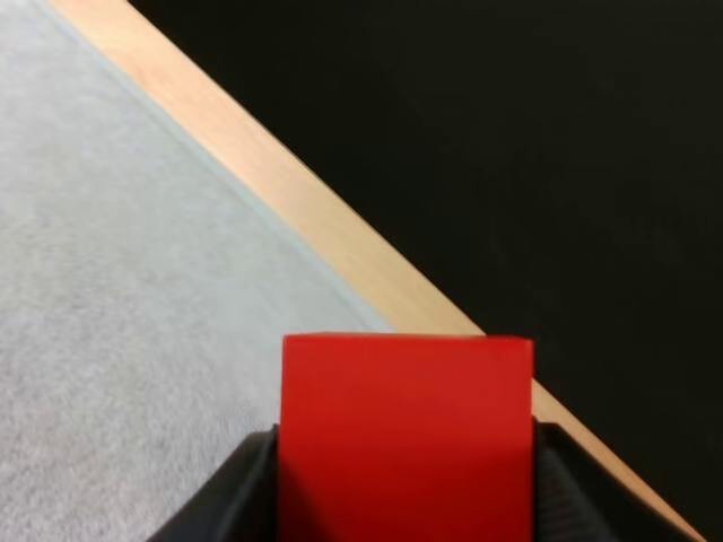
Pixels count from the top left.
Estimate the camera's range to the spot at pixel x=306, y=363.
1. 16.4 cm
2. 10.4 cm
2.
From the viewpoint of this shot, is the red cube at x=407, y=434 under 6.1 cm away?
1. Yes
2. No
2.
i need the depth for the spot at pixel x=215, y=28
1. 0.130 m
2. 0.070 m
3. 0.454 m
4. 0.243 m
3.
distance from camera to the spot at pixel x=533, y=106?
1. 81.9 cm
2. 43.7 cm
2.
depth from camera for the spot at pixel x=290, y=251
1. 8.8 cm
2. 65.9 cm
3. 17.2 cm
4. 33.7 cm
4.
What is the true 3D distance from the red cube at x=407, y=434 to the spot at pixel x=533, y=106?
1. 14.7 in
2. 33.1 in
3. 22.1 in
1.
